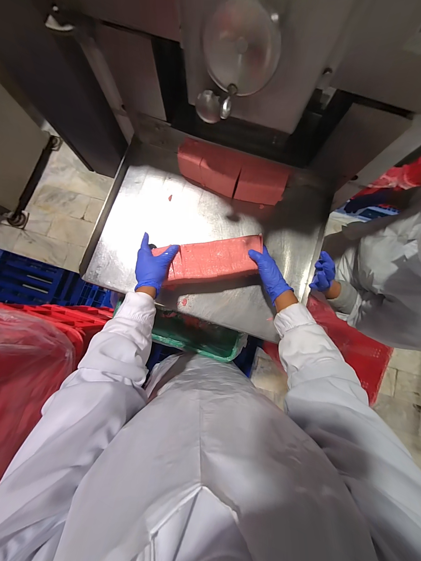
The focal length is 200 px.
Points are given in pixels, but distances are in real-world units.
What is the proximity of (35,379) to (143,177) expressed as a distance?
0.573 meters

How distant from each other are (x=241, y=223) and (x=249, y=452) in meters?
0.530

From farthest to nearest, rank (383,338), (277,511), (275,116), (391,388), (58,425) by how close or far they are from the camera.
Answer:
1. (391,388)
2. (383,338)
3. (275,116)
4. (58,425)
5. (277,511)

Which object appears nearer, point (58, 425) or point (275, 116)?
point (58, 425)

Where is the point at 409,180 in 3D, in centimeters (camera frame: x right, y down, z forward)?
(119.5, -59.7, 122.5)

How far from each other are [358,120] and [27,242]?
1.921 m

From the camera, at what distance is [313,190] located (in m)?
0.586

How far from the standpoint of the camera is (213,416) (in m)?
0.260

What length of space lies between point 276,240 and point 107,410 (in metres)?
0.551

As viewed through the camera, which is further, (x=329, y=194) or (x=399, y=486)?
(x=329, y=194)

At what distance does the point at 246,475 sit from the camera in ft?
0.592

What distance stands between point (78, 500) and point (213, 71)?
18.15 inches

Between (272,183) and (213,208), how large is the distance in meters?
0.177

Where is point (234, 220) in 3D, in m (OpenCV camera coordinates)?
(0.072, -0.179, 0.608)

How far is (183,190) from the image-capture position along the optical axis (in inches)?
24.24

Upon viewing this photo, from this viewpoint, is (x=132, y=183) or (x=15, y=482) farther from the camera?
(x=132, y=183)

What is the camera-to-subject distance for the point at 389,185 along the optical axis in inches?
49.35

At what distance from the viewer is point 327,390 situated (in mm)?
305

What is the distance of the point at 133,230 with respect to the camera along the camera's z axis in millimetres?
594

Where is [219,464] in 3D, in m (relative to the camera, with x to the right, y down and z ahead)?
(0.008, 0.167, 0.185)

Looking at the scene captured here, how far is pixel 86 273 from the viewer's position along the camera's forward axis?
1.890ft

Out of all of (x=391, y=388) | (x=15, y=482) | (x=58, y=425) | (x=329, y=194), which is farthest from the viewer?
(x=391, y=388)

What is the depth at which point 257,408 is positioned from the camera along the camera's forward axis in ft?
0.965
